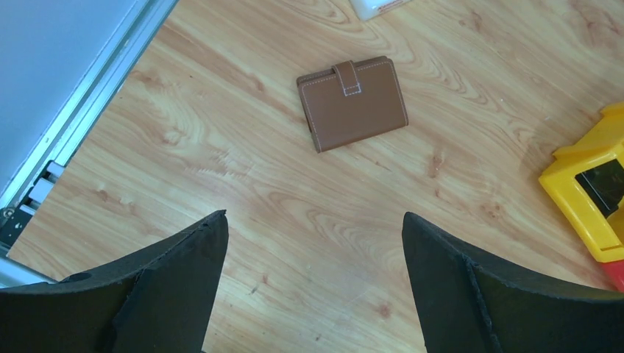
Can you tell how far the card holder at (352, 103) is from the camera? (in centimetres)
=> 32.6 centimetres.
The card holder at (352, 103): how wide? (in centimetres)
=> 10.5 centimetres.
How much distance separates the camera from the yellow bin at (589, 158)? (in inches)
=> 12.5 inches.
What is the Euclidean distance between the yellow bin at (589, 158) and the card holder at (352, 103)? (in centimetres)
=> 24.5 centimetres.
